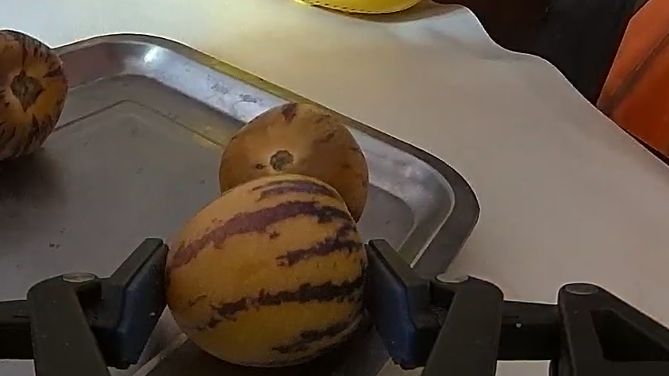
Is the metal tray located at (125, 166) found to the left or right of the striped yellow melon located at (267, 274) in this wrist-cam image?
Left

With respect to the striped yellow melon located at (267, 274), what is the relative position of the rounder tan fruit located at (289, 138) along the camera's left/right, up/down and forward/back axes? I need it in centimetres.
0.7cm right; 2.3cm up; 7.6cm forward

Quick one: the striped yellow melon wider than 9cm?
No

